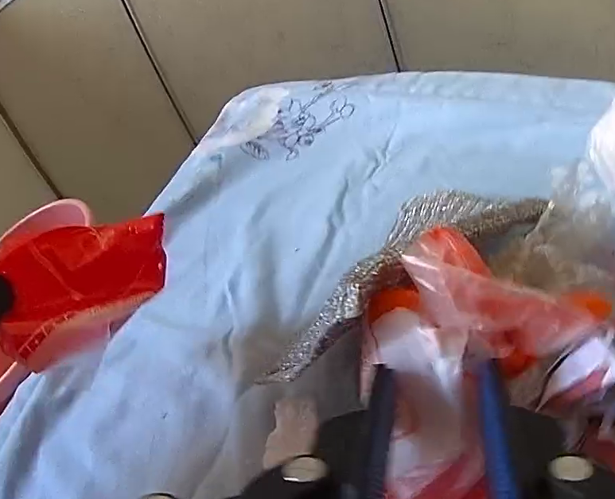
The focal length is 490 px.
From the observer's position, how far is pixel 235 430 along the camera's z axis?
0.669 ft

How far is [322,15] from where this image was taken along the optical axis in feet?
2.32

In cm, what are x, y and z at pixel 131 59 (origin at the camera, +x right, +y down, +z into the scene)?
(-32.8, -32.5, 78.5)

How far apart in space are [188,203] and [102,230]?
0.15 meters

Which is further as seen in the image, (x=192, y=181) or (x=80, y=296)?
(x=192, y=181)

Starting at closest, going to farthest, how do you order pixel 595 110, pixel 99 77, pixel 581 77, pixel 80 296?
pixel 80 296, pixel 595 110, pixel 581 77, pixel 99 77

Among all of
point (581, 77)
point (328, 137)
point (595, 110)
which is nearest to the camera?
point (595, 110)

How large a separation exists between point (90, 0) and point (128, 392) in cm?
73.3

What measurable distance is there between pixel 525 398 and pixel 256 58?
766 millimetres

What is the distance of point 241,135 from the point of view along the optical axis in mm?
362

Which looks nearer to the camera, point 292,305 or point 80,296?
point 80,296

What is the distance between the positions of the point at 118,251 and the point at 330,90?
0.22 metres

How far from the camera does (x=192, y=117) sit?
86.3 cm

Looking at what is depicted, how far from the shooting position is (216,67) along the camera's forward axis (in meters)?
0.79

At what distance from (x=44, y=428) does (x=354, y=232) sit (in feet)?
0.71

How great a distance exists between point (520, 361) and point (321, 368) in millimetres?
115

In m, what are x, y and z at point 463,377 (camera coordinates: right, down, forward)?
(0.035, 0.029, 0.105)

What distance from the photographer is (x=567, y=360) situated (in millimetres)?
98

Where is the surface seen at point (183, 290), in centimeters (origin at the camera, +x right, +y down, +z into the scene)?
(-7.4, 2.3, 28.2)

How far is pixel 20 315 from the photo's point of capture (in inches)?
6.47

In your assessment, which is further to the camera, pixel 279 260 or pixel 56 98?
pixel 56 98

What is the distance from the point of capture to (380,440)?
0.09 m

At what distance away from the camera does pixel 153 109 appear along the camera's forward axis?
0.85 metres
